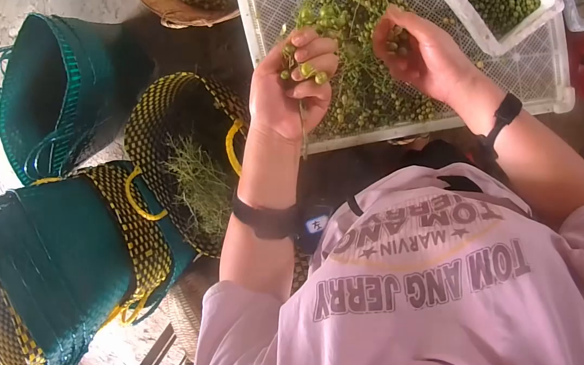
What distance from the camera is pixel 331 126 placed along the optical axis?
2.815ft

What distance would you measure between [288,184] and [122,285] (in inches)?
37.23

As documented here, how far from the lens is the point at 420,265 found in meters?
0.228

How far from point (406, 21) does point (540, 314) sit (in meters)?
0.302

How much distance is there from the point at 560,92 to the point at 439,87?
0.627 m

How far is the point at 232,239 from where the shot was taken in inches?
15.58

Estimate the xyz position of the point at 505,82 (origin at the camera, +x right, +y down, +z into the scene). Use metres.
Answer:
(0.543, -0.253, 0.698)

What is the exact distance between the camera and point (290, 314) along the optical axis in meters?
0.247

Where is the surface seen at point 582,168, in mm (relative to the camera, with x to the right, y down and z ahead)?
(308, -8, 256)

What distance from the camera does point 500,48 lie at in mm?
586

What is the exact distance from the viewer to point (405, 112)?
0.797 metres

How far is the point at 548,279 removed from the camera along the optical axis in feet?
0.538

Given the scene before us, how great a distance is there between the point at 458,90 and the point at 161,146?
1273 millimetres

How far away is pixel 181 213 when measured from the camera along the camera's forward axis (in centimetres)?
128.5

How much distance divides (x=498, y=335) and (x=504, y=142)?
8.94 inches

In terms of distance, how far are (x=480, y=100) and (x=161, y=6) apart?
0.999m

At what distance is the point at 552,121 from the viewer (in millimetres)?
1041

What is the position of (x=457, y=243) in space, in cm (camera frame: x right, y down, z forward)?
(11.7, 4.6, 21.7)
